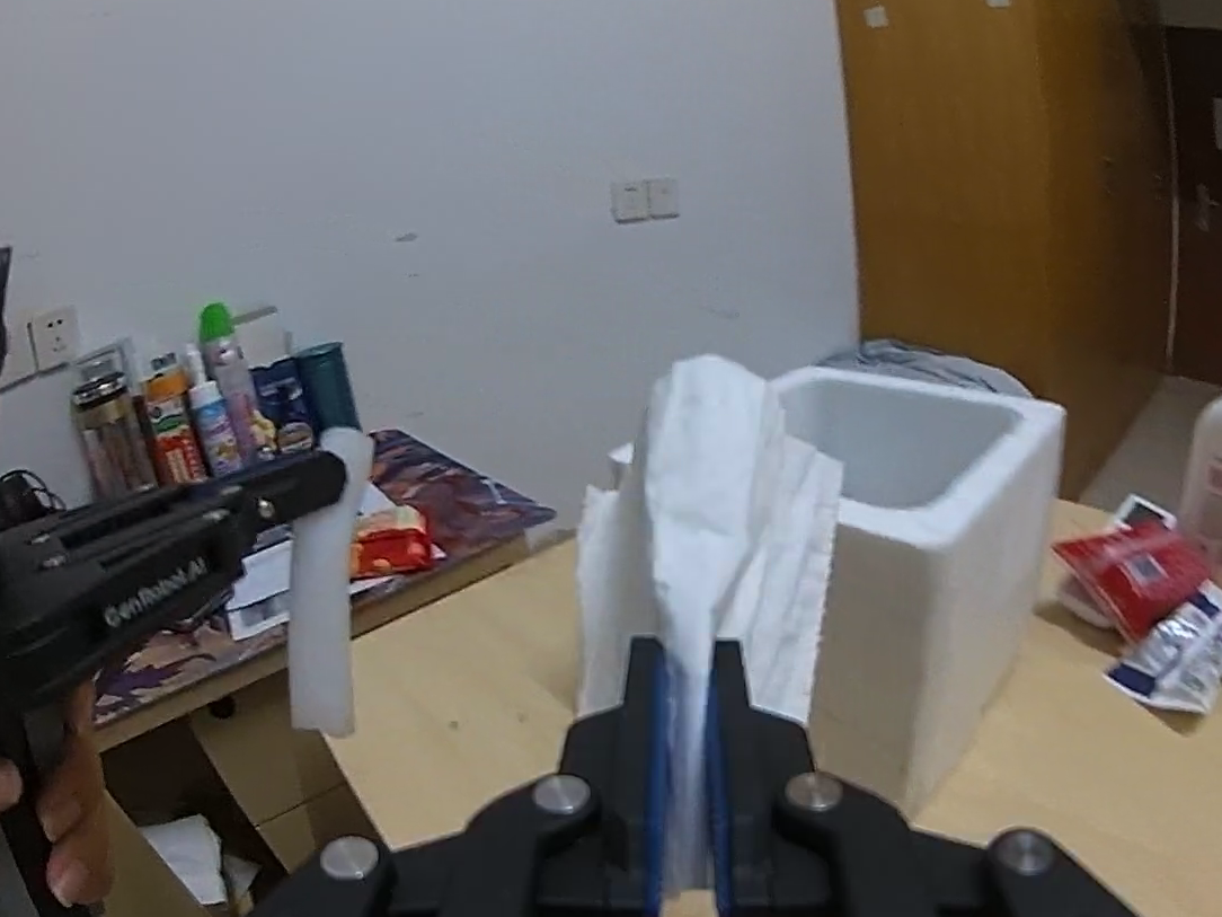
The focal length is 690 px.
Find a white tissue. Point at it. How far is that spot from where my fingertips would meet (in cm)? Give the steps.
Where the fingertips would meet: pixel (688, 671), depth ≈ 12.9 cm
White tissue: pixel (709, 545), depth ≈ 13.1 cm
Ahead = object depth − fingertip depth = 13.1 − 12.9 = 0.2 cm
Right of the fingertips ≈ 0.4 cm
Down from the fingertips ≈ -2.4 cm
Straight-line distance = √(ahead² + right² + down²) = √(0.2² + 0.4² + (-2.4)²) = 2.4 cm
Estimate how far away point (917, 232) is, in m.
1.72
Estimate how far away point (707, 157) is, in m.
1.43
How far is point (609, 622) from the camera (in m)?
0.14
